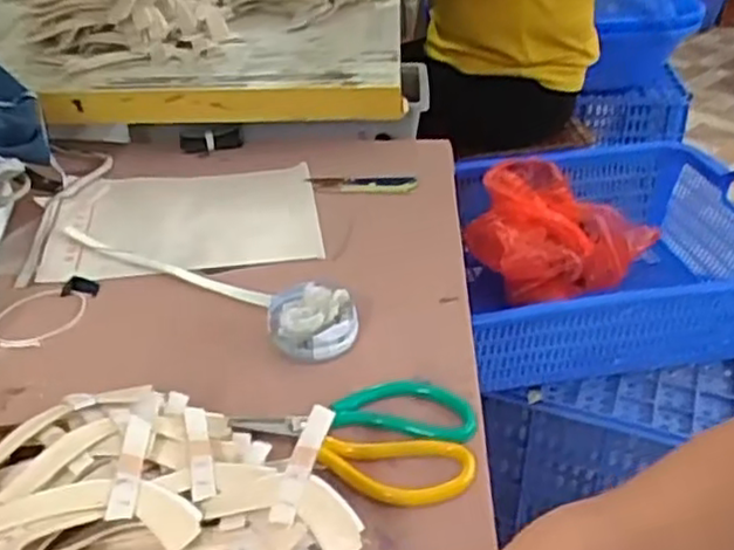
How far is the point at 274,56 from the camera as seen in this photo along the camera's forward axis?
936mm

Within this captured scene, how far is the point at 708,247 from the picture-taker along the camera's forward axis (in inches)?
47.48

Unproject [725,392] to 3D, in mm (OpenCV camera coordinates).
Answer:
(471, 155, 1063)

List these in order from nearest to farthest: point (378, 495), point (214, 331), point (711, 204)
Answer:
point (378, 495), point (214, 331), point (711, 204)

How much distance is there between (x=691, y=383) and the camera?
42.34 inches

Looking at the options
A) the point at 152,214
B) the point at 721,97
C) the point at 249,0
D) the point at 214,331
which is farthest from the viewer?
the point at 721,97

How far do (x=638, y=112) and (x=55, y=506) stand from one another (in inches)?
68.95

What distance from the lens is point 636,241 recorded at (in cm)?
113.0

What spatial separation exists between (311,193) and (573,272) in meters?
0.42

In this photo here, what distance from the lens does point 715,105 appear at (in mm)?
2615

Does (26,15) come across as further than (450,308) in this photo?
Yes

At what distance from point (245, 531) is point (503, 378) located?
65.1 centimetres

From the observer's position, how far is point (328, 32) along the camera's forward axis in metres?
1.00

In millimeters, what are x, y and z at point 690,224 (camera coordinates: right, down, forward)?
(492, -78, 1230)

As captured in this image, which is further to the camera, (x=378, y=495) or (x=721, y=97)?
(x=721, y=97)

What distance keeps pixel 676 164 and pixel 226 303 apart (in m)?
0.86

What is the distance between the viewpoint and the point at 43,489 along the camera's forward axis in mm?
413

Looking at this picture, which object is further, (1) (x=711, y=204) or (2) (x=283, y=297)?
(1) (x=711, y=204)

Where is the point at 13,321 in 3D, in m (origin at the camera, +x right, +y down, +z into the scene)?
(-0.301, 0.039, 0.655)

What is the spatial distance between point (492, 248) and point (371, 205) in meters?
0.32

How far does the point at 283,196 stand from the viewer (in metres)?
0.85

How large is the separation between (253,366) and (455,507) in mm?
202

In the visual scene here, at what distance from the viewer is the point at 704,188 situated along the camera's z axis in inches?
48.87
